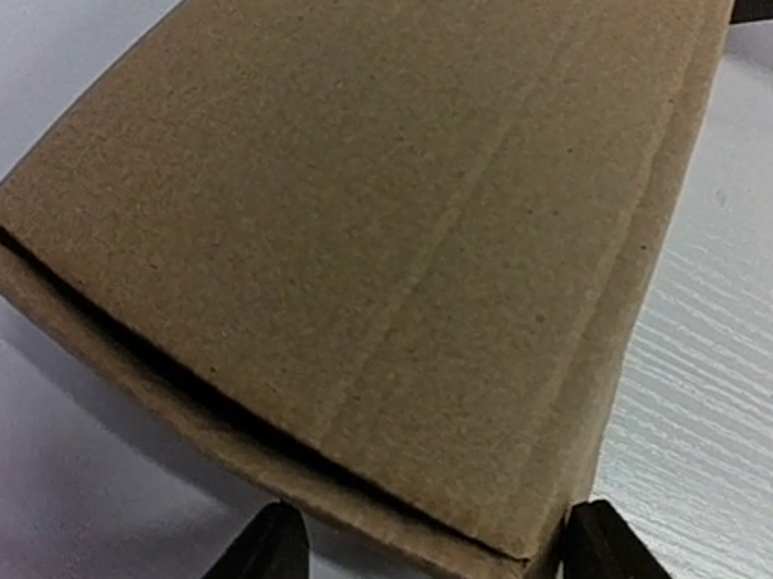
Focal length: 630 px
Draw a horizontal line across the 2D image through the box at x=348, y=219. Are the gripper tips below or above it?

In the 2D image, the gripper tips are below the box at x=348, y=219.

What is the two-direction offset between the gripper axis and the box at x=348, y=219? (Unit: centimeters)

Move the gripper 1.2 centimeters left and 5.0 centimeters up.

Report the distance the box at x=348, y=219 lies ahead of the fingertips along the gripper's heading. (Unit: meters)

Approx. 0.016 meters.

